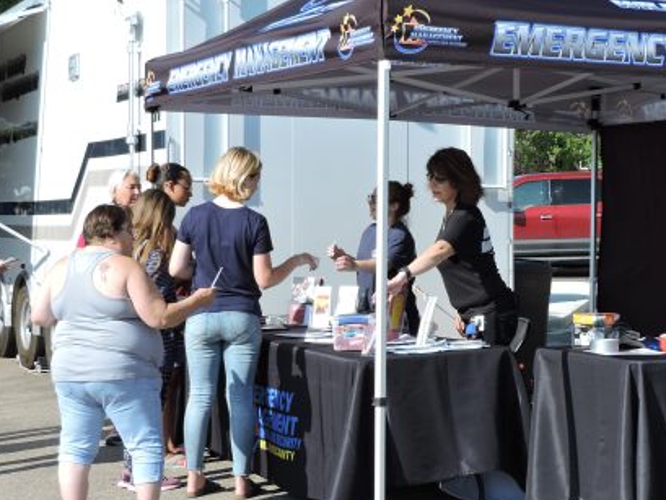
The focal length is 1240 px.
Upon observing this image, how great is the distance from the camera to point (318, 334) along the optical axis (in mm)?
6592

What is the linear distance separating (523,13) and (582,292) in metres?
11.0

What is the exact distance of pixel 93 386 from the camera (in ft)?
17.7

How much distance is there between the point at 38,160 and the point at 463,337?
19.6 ft

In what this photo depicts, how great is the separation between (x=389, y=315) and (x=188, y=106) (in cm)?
201

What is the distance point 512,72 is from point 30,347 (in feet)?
19.7

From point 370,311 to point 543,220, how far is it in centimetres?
1334

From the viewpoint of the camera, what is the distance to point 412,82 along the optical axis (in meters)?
7.20

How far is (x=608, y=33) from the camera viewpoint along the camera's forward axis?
5322mm

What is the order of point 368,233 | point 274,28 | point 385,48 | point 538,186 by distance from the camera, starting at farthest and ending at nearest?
point 538,186, point 368,233, point 274,28, point 385,48

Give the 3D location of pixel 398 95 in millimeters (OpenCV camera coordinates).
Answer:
(436, -1028, 8328)

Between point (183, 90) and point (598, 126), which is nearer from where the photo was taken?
point (183, 90)

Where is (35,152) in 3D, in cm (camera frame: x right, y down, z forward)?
(-266, -87, 1146)

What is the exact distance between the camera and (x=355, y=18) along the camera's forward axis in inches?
202

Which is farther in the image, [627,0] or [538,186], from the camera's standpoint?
[538,186]

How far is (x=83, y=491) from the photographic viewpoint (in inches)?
219

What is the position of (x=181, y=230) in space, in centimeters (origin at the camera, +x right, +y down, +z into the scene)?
(-74, -9, 623)

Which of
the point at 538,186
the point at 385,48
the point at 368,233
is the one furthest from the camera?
the point at 538,186

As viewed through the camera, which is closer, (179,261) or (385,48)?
(385,48)

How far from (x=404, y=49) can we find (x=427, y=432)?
1.83 metres

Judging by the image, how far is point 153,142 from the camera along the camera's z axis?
8.78 m

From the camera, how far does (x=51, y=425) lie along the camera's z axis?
351 inches

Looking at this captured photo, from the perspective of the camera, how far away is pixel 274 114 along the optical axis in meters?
8.17
